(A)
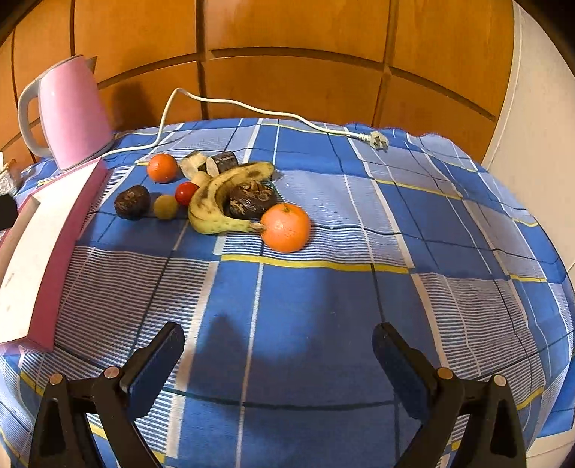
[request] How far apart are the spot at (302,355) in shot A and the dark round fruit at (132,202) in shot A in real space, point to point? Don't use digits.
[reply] Twenty-one centimetres.
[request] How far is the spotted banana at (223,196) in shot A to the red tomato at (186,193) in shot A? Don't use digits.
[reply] Four centimetres.
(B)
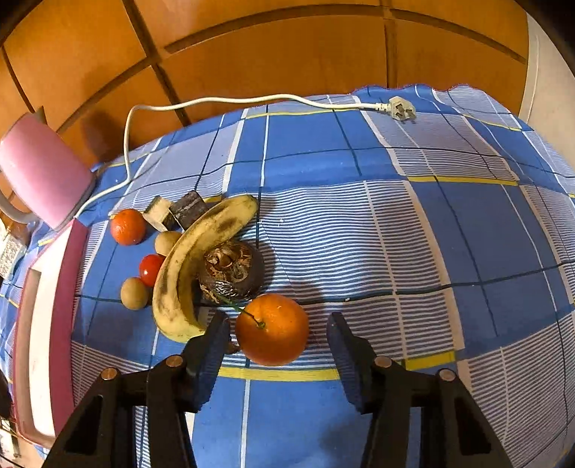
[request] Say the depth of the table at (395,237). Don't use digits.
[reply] Sixteen centimetres.
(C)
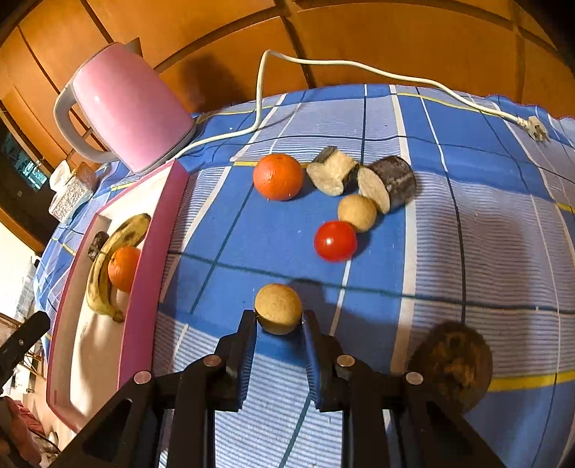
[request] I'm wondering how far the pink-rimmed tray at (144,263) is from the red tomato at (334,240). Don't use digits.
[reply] Fourteen centimetres.
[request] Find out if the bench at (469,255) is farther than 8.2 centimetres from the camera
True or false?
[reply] True.
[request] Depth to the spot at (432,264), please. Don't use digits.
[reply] Twelve centimetres.
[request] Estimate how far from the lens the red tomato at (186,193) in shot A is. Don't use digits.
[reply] Twenty-one centimetres.
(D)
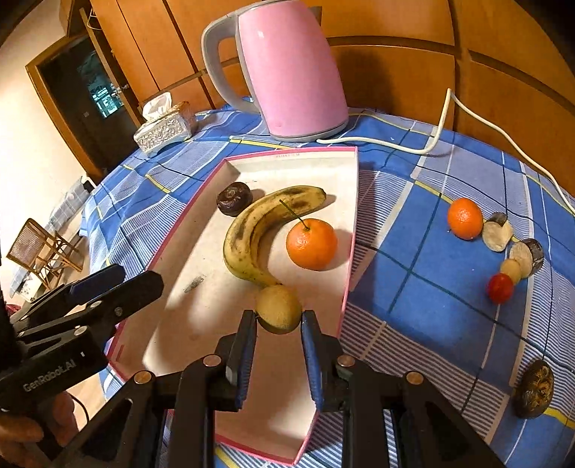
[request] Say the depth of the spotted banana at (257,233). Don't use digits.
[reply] Twenty-one centimetres.
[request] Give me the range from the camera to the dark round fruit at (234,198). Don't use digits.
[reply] Twenty-four centimetres.
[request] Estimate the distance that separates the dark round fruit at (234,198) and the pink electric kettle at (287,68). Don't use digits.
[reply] Twenty centimetres.
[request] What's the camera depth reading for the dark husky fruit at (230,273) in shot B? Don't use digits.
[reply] Fourteen centimetres.
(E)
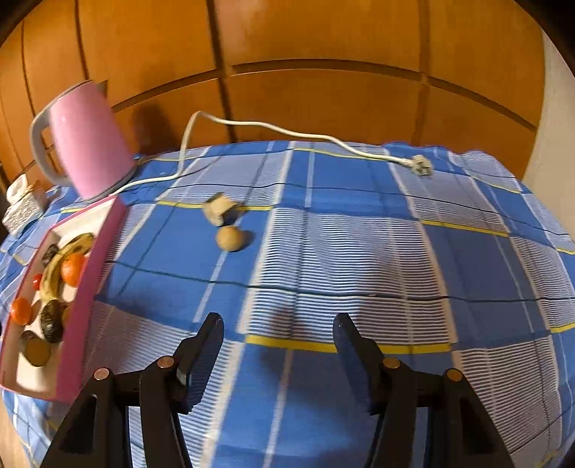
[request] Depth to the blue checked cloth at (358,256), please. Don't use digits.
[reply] Twenty-one centimetres.
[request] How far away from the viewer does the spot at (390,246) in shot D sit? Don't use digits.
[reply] Nineteen centimetres.
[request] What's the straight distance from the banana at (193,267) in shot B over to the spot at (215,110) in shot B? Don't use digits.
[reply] Thirty-three centimetres.
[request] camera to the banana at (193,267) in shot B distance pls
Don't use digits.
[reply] Fifteen centimetres.
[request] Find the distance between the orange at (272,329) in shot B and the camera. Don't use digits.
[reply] Ten centimetres.
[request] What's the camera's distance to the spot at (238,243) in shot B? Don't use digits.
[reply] Fifteen centimetres.
